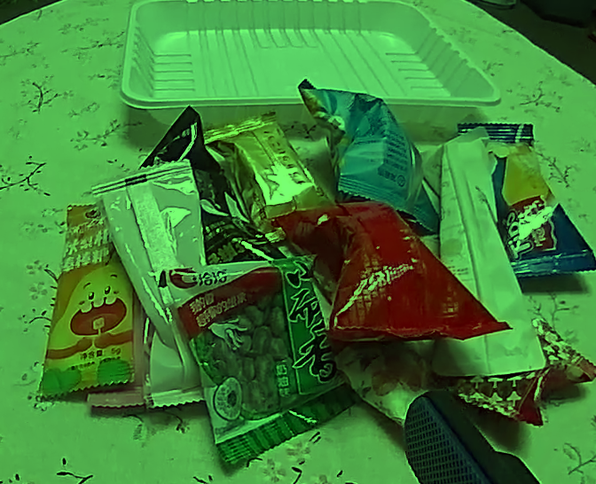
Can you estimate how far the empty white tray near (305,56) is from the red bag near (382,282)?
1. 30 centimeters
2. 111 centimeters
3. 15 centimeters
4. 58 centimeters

1

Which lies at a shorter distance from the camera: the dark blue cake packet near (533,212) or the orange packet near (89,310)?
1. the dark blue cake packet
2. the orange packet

2

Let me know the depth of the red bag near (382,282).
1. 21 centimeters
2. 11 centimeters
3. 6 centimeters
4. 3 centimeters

1

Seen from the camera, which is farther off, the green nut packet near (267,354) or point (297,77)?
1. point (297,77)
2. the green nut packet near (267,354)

1

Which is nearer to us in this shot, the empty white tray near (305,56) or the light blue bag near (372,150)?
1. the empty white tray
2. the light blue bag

2

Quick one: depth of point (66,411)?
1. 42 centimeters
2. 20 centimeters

2

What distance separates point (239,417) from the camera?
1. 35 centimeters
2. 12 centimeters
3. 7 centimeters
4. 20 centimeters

4

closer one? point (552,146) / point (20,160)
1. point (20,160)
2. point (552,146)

1

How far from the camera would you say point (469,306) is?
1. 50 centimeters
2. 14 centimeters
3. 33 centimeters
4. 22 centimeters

4

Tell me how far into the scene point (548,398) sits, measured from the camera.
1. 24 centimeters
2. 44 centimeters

1

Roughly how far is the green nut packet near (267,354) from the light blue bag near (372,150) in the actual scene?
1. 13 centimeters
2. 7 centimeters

1

